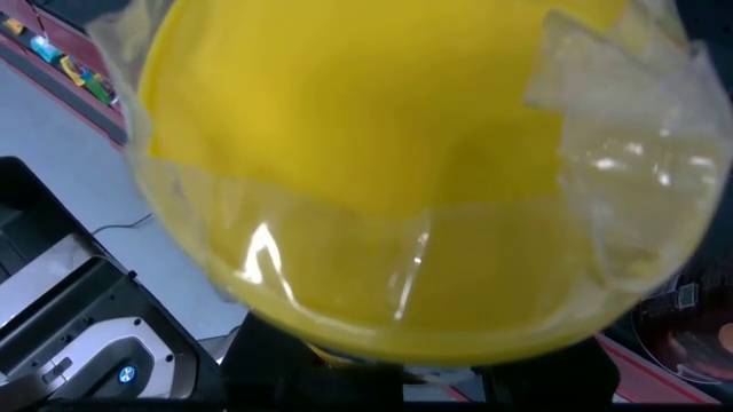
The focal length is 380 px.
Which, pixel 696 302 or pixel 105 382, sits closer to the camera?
pixel 696 302

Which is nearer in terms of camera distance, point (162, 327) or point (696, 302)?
point (696, 302)

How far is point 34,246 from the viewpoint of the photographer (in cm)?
47.9

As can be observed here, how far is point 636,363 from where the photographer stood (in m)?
0.229

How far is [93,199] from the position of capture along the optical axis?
159.3 centimetres

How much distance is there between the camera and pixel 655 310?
22.5 cm

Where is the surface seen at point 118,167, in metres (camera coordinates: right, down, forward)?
(-1.085, -0.179, 1.648)

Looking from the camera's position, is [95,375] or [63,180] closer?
[95,375]

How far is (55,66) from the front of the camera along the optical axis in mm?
1168

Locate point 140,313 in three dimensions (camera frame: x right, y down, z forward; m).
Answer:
(-0.257, 0.120, 0.429)

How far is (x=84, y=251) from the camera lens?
18.44 inches

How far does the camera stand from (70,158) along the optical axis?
1.705 metres

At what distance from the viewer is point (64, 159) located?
1705 mm

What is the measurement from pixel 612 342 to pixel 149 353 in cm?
42.4

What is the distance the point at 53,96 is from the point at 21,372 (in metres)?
2.048

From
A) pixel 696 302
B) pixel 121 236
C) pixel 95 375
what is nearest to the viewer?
pixel 696 302

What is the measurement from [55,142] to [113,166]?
38.3 cm

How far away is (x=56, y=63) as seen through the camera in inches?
45.72

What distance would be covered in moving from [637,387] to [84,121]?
2.241 m

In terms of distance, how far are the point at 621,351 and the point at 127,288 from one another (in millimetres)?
492

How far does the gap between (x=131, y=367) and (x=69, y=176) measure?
5.467ft

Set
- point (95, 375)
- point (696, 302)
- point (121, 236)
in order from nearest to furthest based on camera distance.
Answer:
point (696, 302) < point (95, 375) < point (121, 236)

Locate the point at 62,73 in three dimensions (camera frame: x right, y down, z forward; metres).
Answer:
(-0.942, -0.420, 1.164)
